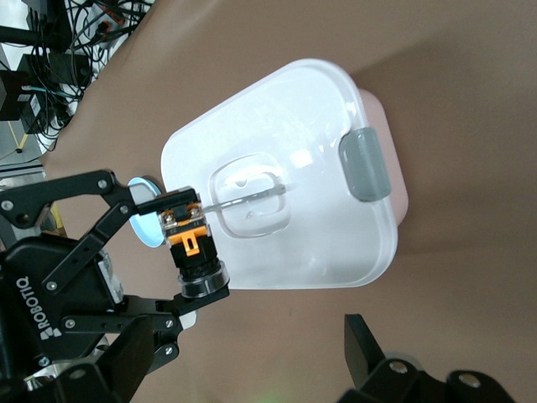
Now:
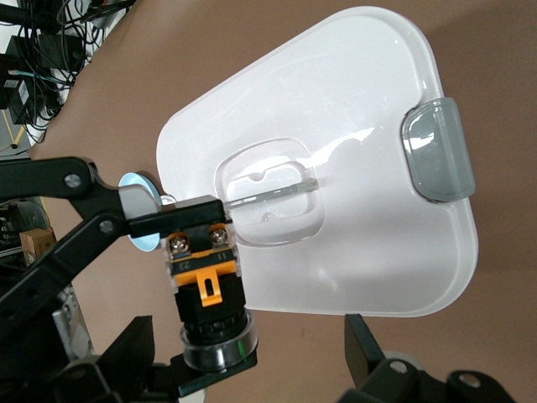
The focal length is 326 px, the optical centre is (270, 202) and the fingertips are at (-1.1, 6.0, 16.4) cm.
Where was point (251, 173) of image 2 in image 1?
[237, 180]
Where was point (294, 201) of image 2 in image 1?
[269, 202]
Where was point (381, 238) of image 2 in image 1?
[330, 229]
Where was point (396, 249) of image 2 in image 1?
[340, 237]
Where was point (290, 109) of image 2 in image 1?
[263, 132]
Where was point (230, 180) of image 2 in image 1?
[221, 186]
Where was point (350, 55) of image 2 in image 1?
[302, 95]
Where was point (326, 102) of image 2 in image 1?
[288, 127]
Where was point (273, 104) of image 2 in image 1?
[250, 128]
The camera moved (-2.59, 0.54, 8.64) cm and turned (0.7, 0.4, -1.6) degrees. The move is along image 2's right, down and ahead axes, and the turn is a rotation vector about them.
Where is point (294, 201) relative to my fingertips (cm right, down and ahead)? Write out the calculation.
In image 1: (269, 202)
Lens distortion: small
With the camera's turn undone = (269, 202) rotated by (-0.7, -0.4, 1.6) degrees = (267, 206)
Parallax in x = 267 - 294 = -27 px
Pixels from centre = 267 - 270 = -3 px
Depth = (focal length · move right - pixels from centre · move ahead) / parallax = (326 · (-2.59) - (-3) · 8.64) / (-27) = (-844.34 - (-25.92)) / (-27) = -818.42 / (-27) = 30.3 cm
Right of the camera = (x - centre x) · depth / focal length = (294 - 270) · 30.3 / 326 = 2.2 cm
Down from the camera = (y - centre y) · depth / focal length = (201 - 202) · 30.3 / 326 = -0.1 cm
From the fingertips = (right, down, depth) - fingertips = (2.2, -0.1, 30.3) - (-1.1, 6.0, 16.4) = (3.3, -6.1, 13.9) cm
Between the fingers? no
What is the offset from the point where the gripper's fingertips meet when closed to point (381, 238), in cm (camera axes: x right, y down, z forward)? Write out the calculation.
In image 1: (330, 229)
Lens distortion: small
With the camera's turn undone = (330, 229) rotated by (-0.7, -0.4, 1.6) degrees = (327, 235)
Parallax in x = 327 - 381 = -54 px
Pixels from centre = 327 - 270 = 57 px
Depth = (focal length · move right - pixels from centre · move ahead) / parallax = (326 · (-2.59) - 57 · 8.64) / (-54) = (-844.34 - 492.48) / (-54) = -1336.82 / (-54) = 24.8 cm
Right of the camera = (x - centre x) · depth / focal length = (381 - 270) · 24.8 / 326 = 8.4 cm
Down from the camera = (y - centre y) · depth / focal length = (238 - 202) · 24.8 / 326 = 2.7 cm
From the fingertips = (right, down, depth) - fingertips = (8.4, 2.7, 24.8) - (-1.1, 6.0, 16.4) = (9.5, -3.3, 8.4) cm
Between the fingers? no
